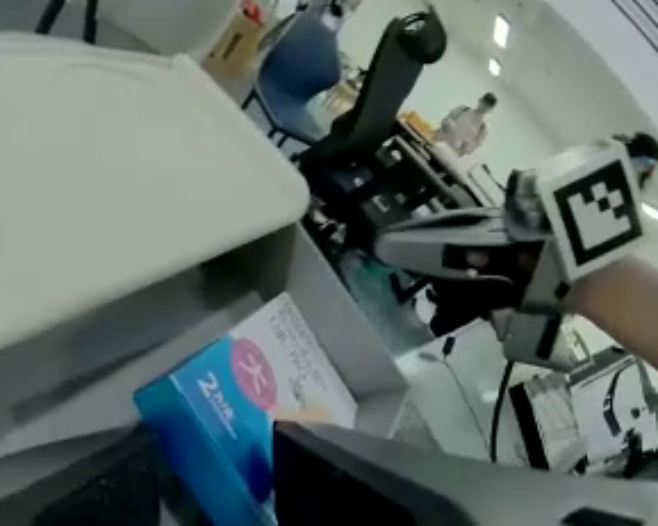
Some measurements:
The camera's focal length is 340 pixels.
| additional distance point [508, 144] beyond point [240, 192] (cm) | 458.6 |
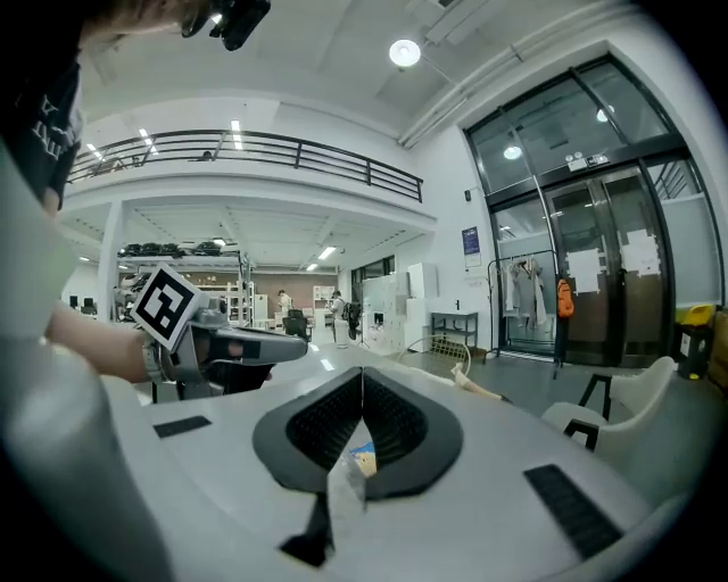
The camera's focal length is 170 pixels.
| additional distance point [358, 240] beyond point [430, 330] (cm) | 155.7 |
